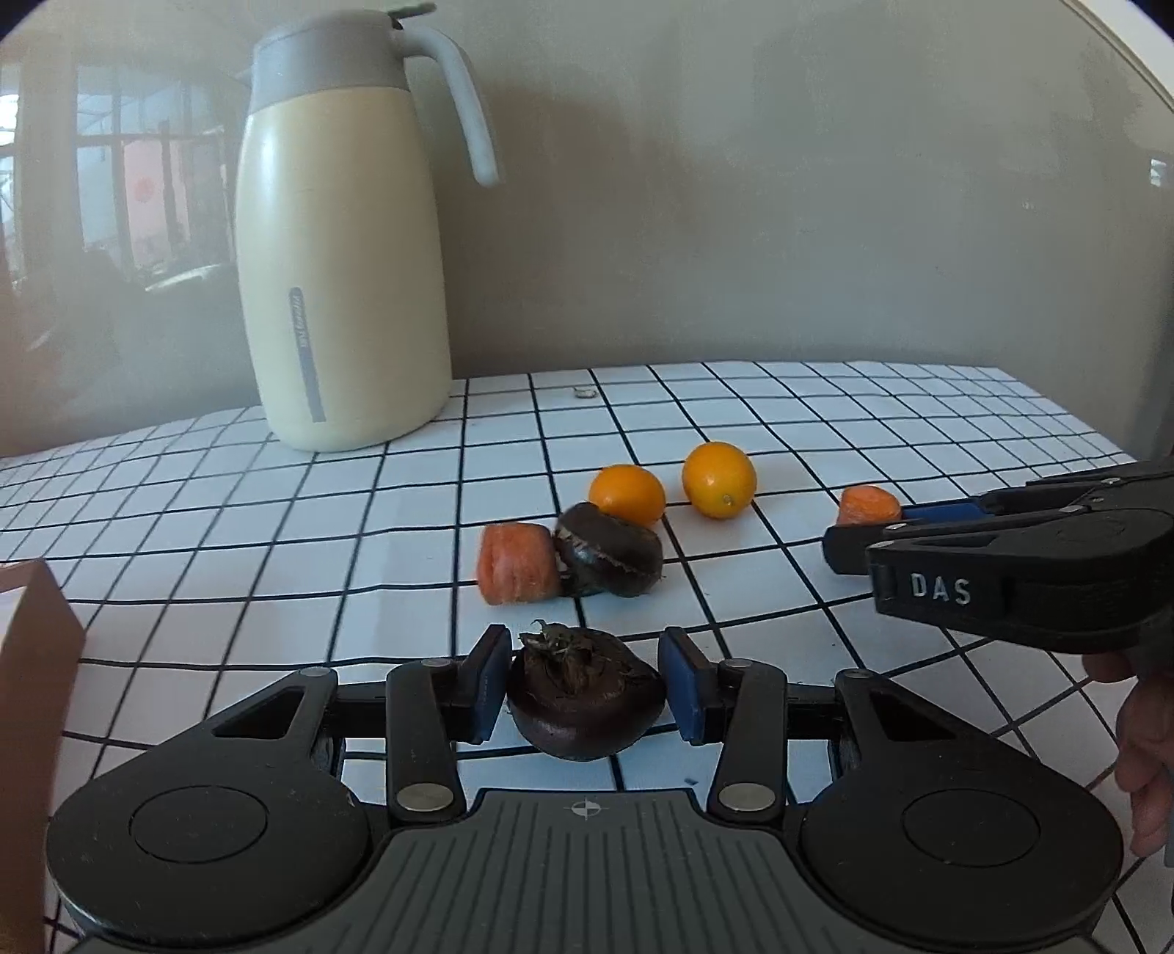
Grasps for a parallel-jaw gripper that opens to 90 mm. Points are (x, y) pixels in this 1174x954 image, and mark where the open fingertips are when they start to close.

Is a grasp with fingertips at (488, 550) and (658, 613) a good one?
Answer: Yes

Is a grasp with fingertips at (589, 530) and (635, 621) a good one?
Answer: Yes

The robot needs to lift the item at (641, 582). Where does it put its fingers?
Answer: [[456, 588], [677, 565]]

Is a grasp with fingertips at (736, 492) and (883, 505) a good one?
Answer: No

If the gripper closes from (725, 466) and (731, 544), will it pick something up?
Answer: Yes

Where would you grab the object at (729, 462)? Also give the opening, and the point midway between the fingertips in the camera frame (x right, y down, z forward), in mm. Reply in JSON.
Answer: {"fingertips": [[660, 495], [771, 506]], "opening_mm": 53, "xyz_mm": [60, -3, 251]}

